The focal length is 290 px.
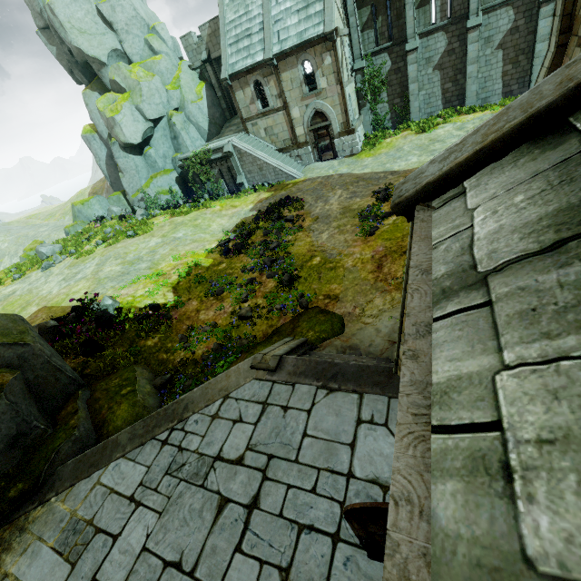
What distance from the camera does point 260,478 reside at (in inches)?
205

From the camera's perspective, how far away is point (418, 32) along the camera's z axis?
20078mm

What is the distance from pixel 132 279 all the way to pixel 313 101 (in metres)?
17.4

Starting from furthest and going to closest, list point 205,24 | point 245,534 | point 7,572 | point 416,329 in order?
point 205,24, point 7,572, point 245,534, point 416,329

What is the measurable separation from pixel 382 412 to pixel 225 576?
3495 millimetres

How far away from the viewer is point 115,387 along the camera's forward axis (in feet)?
29.1

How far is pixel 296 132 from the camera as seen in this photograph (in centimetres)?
2270

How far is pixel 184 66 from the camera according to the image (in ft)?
85.0

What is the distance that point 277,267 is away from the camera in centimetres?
1265

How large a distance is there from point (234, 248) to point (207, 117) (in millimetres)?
17217

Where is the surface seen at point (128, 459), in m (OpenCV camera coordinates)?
(-3.55, 3.71, 6.36)

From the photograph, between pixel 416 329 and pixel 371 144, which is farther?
pixel 371 144

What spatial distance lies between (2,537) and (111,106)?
91.5 feet

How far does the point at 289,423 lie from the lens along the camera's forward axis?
5844 mm

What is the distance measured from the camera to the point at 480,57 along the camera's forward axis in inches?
780

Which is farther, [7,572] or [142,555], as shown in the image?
[7,572]

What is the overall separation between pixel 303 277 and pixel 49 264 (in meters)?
19.3

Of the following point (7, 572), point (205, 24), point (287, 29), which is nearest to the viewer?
point (7, 572)

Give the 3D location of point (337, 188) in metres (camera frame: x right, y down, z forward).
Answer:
(2.92, -6.38, 18.14)

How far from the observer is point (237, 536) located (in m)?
4.63

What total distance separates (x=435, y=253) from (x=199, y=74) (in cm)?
3284

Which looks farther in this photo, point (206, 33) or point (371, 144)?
point (206, 33)

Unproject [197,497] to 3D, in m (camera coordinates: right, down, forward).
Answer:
(-1.69, 3.78, 5.29)
